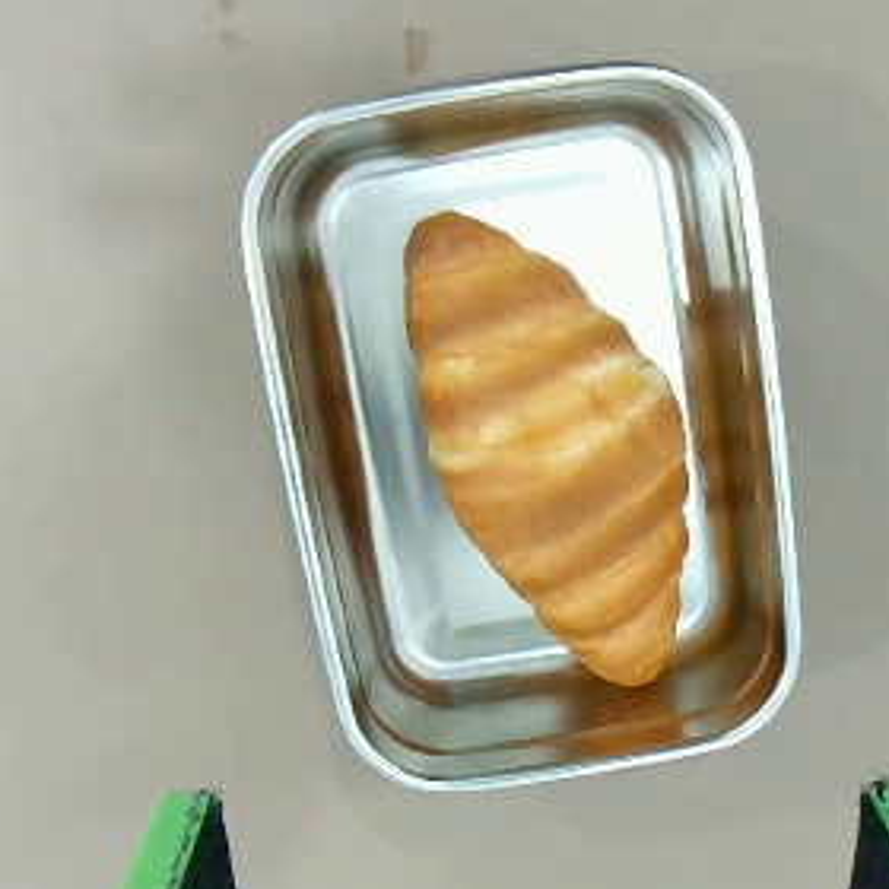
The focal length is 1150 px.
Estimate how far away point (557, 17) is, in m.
0.31
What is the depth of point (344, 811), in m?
0.37
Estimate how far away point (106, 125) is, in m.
0.32
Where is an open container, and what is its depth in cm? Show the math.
Location: (388, 557)
Endpoints: (477, 82), (582, 770)
Apparent size = sqrt((582 - 477)**2 + (770 - 82)**2) = 696 px
True size ~ 19.6 cm
Distance = focal length * true size / apparent size = 1150 * 19.6 / 696 = 32.4 cm
